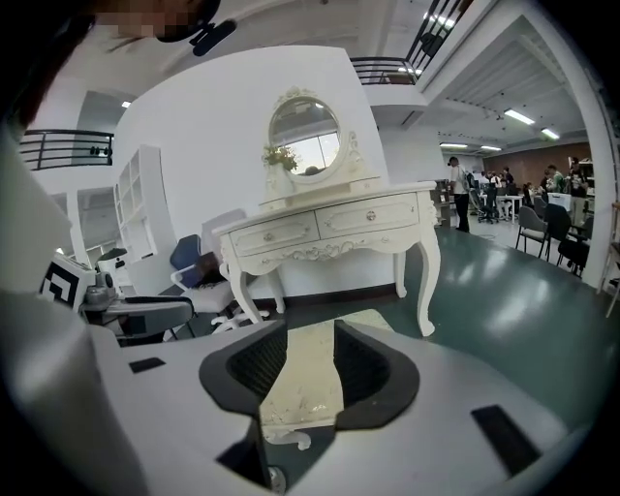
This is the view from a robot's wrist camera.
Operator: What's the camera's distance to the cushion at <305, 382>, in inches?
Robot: The camera is 9.6in from the cushion at <305, 382>.
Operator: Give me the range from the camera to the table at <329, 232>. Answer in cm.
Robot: Its depth is about 55.0cm.
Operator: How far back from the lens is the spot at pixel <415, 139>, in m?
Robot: It's roughly 2.679m from the lens.
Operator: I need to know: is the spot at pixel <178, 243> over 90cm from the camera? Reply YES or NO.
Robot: YES
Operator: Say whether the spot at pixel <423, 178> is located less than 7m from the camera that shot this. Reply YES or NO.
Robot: YES
